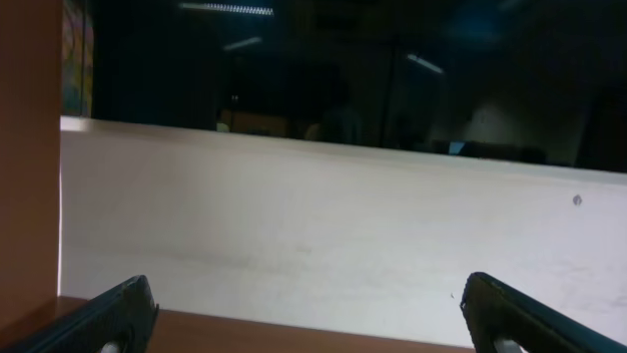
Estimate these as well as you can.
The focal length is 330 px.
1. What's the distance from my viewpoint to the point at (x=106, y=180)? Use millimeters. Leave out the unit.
678
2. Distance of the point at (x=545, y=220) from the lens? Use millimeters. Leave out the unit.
640
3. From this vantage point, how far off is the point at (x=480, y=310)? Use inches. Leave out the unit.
3.4
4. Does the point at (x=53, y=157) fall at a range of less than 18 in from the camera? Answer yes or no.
no
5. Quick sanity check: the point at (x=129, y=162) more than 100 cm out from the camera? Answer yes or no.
no
